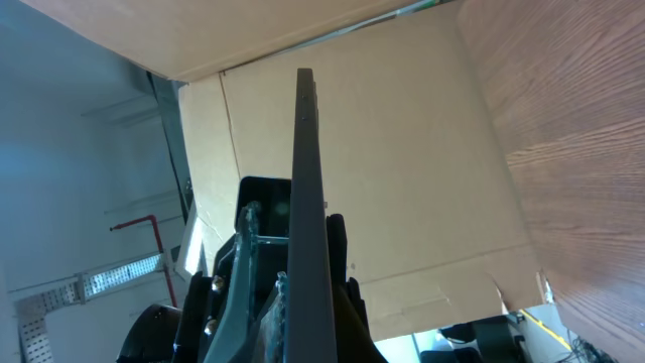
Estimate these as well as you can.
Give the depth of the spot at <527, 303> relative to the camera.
30.7 inches

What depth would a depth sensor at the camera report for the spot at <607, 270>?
21.7 inches

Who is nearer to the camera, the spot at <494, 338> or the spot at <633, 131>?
The spot at <633, 131>

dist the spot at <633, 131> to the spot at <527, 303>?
20.1 inches

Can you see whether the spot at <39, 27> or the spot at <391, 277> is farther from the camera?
The spot at <39, 27>

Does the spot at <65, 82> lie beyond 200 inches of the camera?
No

